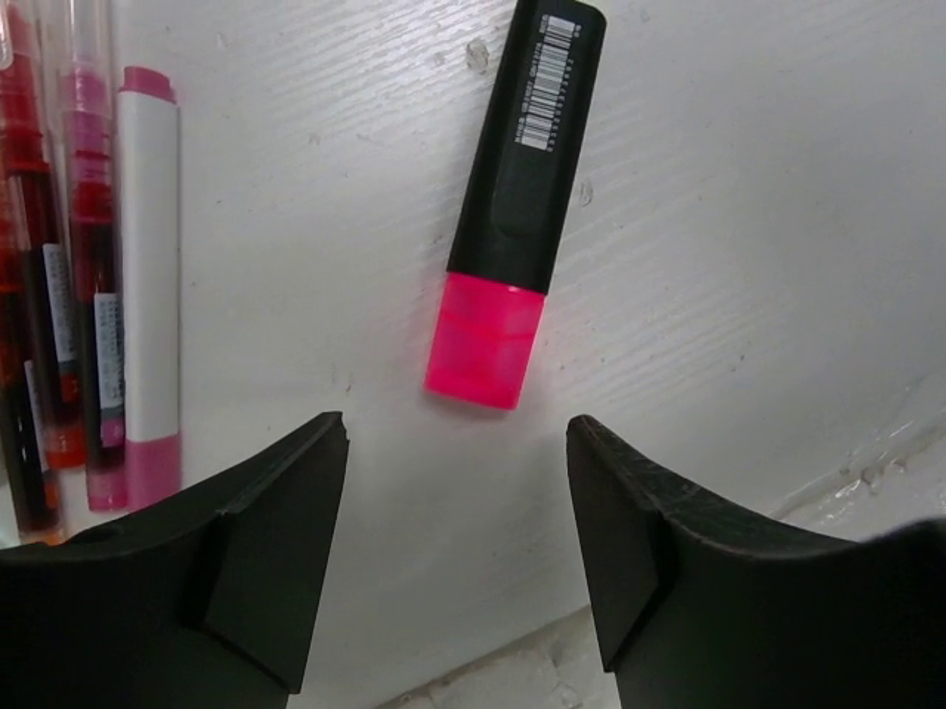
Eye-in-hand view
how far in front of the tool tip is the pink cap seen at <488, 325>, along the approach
Roughly 1.9 cm.

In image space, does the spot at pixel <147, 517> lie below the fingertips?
Yes.

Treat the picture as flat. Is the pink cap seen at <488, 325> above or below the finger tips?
Above.

